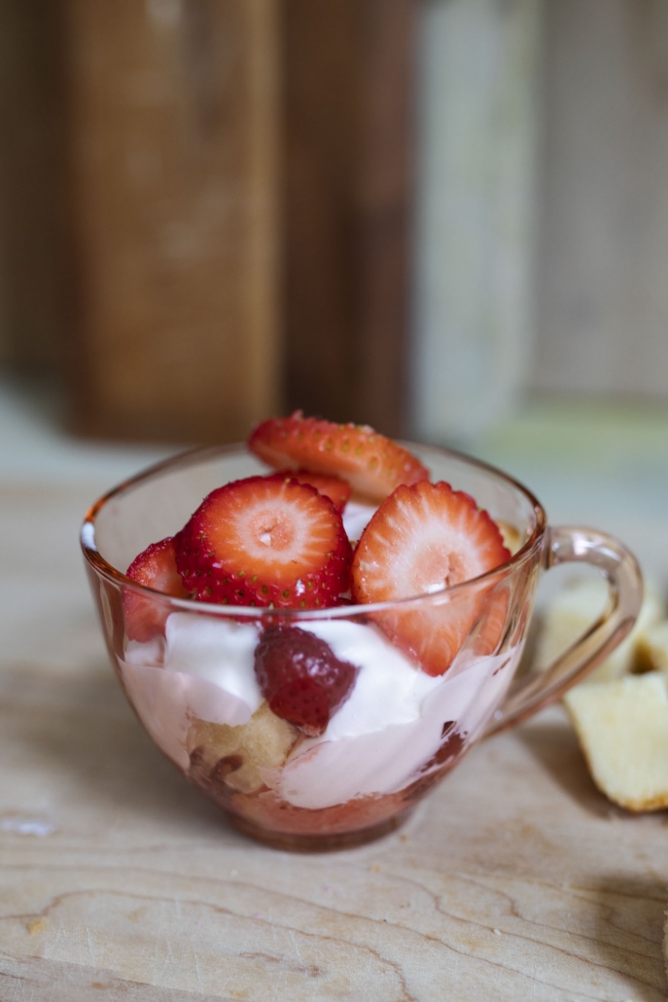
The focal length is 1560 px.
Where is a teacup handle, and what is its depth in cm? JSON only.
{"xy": [595, 634], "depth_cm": 35.1}
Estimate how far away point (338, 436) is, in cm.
32.8
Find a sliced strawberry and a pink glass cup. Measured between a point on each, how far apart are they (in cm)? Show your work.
Sliced strawberry: pixel (427, 565), depth ≈ 30.8 cm
Pink glass cup: pixel (386, 687), depth ≈ 29.1 cm
Gap in the image plane ≈ 2.4 cm
Depth gap = 30.8 - 29.1 = 1.7 cm
Straight-line distance = √(gap in the image plane² + depth gap²) = √(2.4² + 1.7²) = 2.9 cm
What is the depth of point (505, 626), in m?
0.31
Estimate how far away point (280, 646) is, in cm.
28.5
